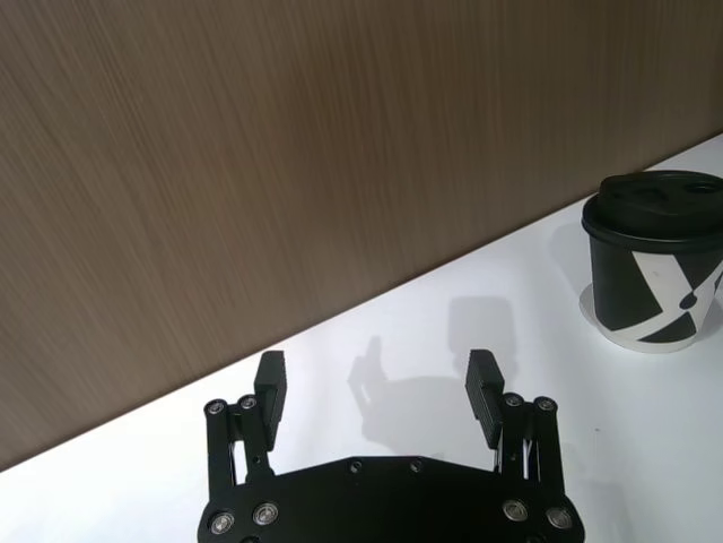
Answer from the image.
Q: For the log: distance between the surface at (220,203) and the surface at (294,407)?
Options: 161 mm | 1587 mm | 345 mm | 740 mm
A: 161 mm
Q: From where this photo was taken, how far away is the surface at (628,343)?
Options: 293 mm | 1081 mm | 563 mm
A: 293 mm
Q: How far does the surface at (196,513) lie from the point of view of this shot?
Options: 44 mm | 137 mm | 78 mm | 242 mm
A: 242 mm
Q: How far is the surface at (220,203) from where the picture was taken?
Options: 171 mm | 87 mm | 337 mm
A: 337 mm
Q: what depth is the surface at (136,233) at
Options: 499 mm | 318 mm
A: 318 mm
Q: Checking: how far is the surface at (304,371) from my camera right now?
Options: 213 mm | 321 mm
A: 321 mm
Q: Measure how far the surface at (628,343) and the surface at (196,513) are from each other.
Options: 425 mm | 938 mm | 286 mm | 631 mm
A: 286 mm
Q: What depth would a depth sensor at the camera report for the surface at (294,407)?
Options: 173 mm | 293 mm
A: 293 mm
